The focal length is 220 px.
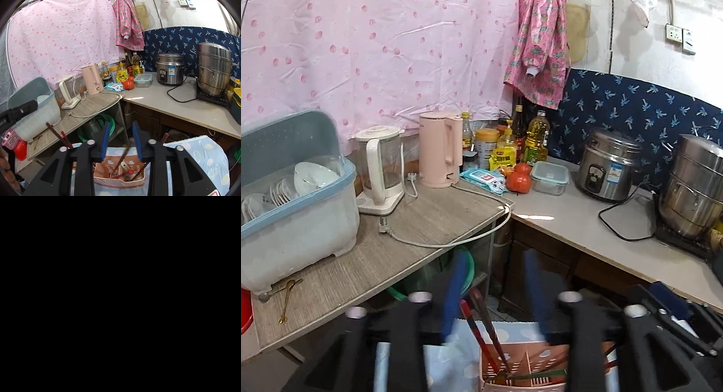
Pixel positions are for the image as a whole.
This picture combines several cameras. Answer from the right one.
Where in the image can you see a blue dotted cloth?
[437,388]

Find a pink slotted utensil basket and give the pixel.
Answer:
(522, 378)

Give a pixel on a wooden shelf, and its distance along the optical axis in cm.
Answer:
(437, 219), 59.6 cm

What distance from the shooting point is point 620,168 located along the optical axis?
2.286ft

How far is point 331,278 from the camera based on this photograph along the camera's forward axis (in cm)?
37.1

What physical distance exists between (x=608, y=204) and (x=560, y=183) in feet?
0.756

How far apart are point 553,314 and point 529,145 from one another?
0.957 m

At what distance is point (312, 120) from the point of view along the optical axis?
0.380 m

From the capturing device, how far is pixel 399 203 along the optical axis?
65.1cm

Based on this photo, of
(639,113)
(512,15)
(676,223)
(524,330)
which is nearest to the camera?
(524,330)

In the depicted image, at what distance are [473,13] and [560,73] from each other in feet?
1.637

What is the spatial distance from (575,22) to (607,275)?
124.7 centimetres

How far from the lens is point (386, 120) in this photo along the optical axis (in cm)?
65.7

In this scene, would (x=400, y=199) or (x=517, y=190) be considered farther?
(x=517, y=190)

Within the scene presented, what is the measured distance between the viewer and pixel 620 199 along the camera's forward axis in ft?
2.531

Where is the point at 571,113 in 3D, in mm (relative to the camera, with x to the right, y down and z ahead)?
(462, -428, 1026)

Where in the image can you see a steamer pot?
[698, 187]

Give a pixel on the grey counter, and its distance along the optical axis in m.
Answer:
(601, 238), 0.593 m

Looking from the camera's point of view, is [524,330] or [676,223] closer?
[524,330]

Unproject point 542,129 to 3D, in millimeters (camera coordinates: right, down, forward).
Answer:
(261, -295, 916)

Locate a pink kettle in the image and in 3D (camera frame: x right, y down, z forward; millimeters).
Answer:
[441,155], at (-133, -132, 705)

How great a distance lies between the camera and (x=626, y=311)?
0.067 metres

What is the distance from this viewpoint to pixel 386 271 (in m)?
0.415
